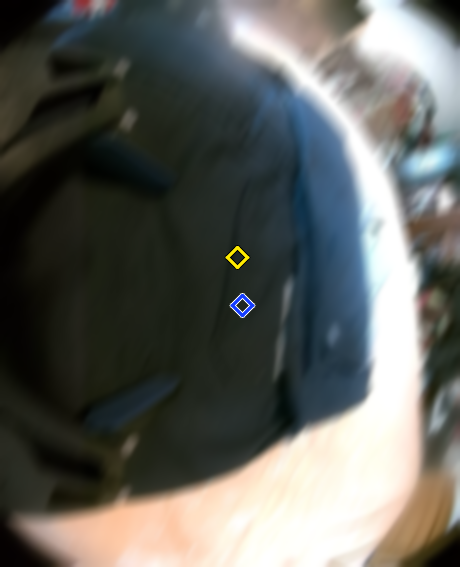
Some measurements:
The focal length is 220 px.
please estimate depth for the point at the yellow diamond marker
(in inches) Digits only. 5.3
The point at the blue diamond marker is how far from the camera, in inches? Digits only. 5.2
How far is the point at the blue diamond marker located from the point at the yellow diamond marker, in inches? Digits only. 1.2
